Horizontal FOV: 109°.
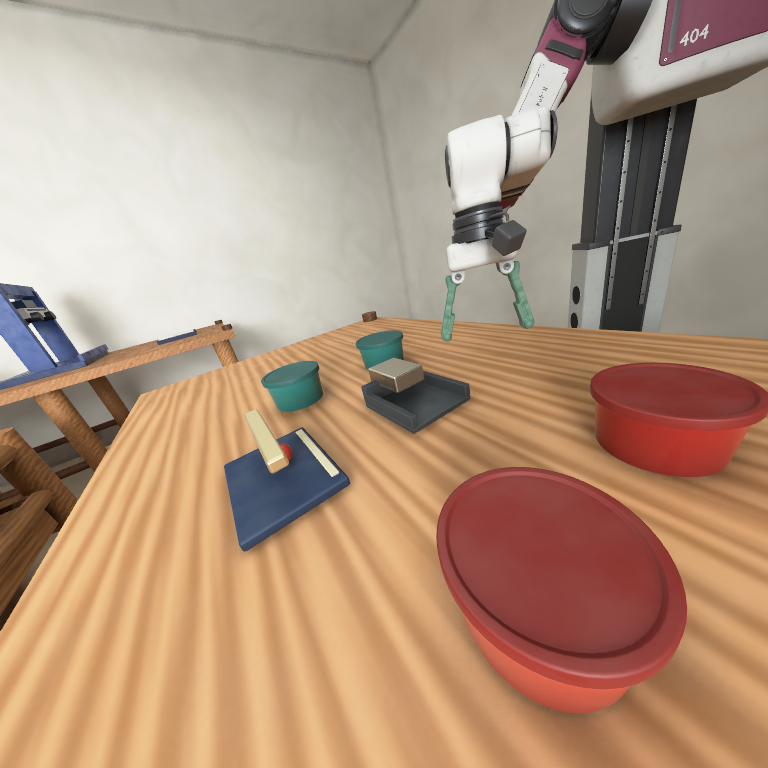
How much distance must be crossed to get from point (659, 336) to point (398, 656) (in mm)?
586

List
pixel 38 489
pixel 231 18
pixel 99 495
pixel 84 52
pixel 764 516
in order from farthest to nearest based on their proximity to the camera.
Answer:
pixel 231 18 → pixel 84 52 → pixel 38 489 → pixel 99 495 → pixel 764 516

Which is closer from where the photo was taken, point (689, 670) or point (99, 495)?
point (689, 670)

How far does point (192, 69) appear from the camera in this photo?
2172mm

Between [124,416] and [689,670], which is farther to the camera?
[124,416]

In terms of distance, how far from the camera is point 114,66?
1954mm

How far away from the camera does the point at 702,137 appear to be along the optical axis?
1.437 m

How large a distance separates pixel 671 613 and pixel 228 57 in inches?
150.03

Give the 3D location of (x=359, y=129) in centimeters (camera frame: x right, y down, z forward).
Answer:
(-26.7, -277.1, 297.4)

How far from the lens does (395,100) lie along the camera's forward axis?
2.815 m

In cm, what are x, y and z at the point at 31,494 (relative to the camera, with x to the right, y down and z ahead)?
(-146.1, 45.8, 113.2)

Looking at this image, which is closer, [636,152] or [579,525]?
[579,525]

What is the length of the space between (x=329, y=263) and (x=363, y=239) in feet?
1.788

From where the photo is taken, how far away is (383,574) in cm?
19.9

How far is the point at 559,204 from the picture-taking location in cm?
204.2

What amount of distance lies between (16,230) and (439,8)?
3.559m

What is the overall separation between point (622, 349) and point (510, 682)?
485 mm

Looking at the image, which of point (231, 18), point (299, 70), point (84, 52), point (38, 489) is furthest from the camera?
point (299, 70)

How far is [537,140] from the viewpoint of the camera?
0.981 ft

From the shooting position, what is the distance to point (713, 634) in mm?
139

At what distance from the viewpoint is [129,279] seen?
224.2 centimetres

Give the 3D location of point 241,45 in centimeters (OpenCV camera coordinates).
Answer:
(-119.9, -284.9, 229.9)

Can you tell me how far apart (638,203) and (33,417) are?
12.191 ft
